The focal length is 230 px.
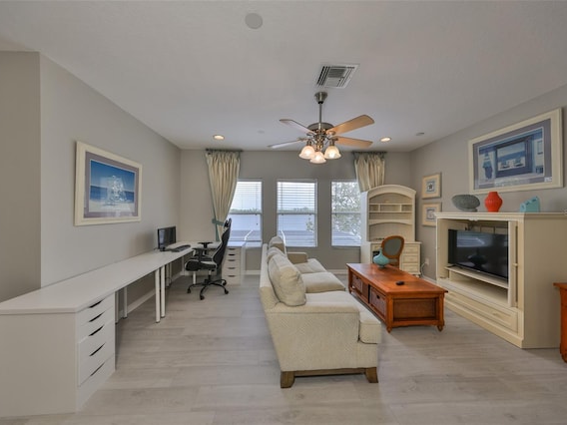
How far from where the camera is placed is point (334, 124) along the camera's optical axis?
3.35 m

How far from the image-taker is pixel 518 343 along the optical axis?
234 centimetres

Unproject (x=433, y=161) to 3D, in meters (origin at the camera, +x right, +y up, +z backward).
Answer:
(2.74, 0.94, -4.32)

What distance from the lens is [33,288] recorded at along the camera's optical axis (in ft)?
6.04

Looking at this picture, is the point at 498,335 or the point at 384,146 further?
the point at 384,146

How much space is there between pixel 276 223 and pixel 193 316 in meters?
2.45

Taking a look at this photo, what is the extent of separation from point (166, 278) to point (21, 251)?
2300 mm

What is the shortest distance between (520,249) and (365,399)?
6.95ft

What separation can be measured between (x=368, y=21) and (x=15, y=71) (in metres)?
2.71

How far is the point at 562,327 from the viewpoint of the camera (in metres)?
2.13

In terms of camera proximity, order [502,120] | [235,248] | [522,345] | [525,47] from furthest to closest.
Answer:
[235,248] > [502,120] > [522,345] > [525,47]

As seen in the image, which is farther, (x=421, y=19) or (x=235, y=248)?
(x=235, y=248)

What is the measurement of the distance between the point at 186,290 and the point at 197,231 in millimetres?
1313

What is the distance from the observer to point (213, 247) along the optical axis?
4.23 meters

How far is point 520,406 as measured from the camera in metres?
1.64

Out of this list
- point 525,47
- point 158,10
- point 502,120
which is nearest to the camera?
point 158,10

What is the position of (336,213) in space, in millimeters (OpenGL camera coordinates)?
(1128, -32, -4998)

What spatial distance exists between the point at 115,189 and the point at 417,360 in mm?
3616

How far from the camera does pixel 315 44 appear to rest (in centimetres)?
174

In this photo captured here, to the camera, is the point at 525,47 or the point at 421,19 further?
the point at 525,47

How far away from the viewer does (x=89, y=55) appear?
1.87 meters

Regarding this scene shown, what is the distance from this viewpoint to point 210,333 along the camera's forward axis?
2.55 meters

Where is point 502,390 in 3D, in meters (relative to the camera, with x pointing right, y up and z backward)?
(1.64, -1.34, -1.78)
